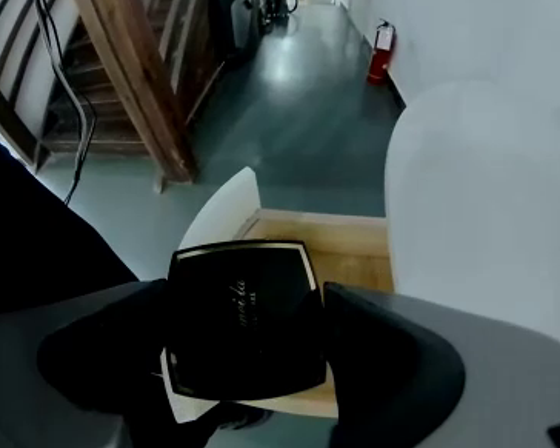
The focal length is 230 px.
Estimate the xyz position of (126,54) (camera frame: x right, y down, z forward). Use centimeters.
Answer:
(-47.8, -52.0, 50.7)

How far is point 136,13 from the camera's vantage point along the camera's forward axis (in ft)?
1.455

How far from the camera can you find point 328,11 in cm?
271.6

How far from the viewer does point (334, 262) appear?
14.83 inches

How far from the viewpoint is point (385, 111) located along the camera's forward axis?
1.402 metres

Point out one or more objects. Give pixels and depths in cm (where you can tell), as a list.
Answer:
- wooden staircase [123, 2]: 38.2 cm
- open drawer [325, 236]: 33.2 cm
- red fire extinguisher [379, 51]: 133.9 cm
- white round table [522, 217]
- black square makeup compact [245, 322]: 10.6 cm

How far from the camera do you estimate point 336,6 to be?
2.869 meters

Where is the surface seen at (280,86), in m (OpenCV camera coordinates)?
(0.030, -1.031, 1.573)

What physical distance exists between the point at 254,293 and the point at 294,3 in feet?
14.060

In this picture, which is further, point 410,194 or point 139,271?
point 139,271

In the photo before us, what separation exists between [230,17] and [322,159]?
137.6 centimetres

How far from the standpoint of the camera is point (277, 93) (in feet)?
5.020

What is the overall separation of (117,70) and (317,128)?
1.117 meters

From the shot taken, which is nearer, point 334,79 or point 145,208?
point 145,208

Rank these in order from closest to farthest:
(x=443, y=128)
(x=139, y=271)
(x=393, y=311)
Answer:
(x=393, y=311), (x=443, y=128), (x=139, y=271)

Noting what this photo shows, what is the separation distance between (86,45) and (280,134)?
1.663 meters

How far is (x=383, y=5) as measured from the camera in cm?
134.9

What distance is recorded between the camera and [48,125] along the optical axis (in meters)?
1.145
